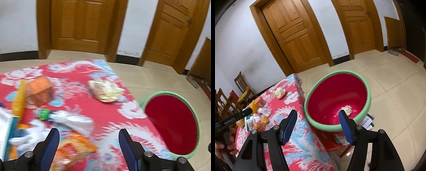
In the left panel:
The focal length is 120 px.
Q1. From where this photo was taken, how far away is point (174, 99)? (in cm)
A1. approx. 39.9 centimetres

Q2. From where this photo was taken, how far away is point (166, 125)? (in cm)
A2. approx. 47.0 centimetres

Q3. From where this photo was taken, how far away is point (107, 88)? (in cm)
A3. approx. 26.7 centimetres

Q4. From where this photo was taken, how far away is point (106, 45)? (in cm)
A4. approx. 160.8 centimetres

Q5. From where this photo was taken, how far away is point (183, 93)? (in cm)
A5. approx. 146.2 centimetres

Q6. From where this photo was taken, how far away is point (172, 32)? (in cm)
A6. approx. 159.4 centimetres

